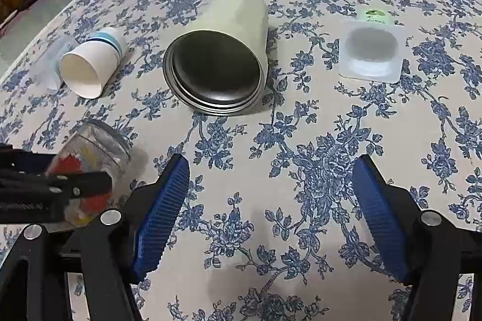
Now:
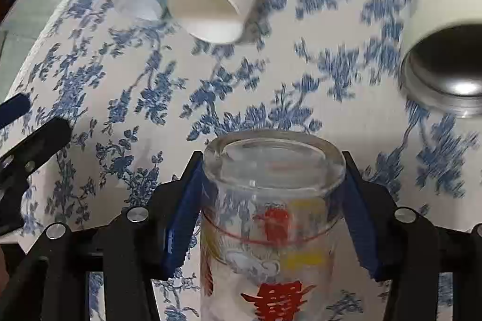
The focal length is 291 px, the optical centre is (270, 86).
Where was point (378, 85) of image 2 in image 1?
[176, 107]
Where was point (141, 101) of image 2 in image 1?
[41, 137]
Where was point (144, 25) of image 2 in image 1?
[50, 92]
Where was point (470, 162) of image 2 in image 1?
[237, 144]
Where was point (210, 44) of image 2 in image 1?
[85, 99]
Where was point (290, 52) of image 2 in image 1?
[128, 97]
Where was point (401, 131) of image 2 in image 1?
[186, 131]
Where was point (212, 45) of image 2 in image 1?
[86, 99]
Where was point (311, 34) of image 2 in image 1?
[143, 84]
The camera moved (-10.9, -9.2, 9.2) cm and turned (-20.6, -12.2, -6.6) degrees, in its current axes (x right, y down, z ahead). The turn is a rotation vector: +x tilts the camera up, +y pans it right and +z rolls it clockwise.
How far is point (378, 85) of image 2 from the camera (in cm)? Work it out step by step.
In image 1: (176, 107)
Lens distortion: too large to triangulate
Depth by eye ≈ 20.0 cm
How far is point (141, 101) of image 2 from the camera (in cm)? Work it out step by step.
In image 1: (41, 137)
Lens distortion: too large to triangulate
Depth by eye ≈ 24.5 cm
